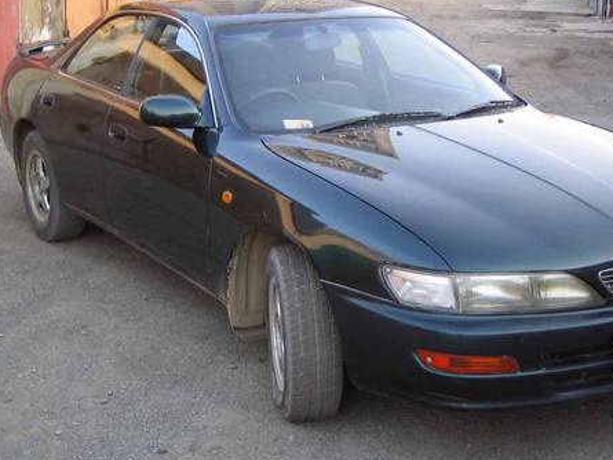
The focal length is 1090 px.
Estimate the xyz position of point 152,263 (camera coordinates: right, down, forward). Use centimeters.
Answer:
(-85, 19, 605)

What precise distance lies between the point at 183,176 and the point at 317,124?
616 mm

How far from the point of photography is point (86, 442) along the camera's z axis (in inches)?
155

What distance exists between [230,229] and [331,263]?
30.0 inches

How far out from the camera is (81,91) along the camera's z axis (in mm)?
5742

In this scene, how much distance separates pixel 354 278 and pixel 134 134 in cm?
188

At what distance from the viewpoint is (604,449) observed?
12.5 feet

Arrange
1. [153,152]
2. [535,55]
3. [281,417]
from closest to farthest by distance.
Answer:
[281,417] → [153,152] → [535,55]

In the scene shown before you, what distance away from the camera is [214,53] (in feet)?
15.9

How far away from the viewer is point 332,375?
3893 mm

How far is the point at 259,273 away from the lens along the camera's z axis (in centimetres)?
447

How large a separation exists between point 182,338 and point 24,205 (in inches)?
111

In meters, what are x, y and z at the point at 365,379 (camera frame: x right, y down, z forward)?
(0.20, 0.51, 3.72)

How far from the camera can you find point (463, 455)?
150 inches

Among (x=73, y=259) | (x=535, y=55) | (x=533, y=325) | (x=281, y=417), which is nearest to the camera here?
(x=533, y=325)

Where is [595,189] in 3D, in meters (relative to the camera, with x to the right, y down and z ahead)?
(1.06, -0.15, 3.99)

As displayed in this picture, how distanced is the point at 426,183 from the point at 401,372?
29.1 inches

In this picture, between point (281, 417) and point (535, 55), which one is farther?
point (535, 55)

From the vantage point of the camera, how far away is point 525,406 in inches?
140

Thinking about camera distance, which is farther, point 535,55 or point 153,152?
point 535,55

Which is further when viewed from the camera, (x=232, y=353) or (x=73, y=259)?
(x=73, y=259)

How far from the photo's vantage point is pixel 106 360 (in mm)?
4731

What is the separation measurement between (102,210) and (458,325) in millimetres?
2659
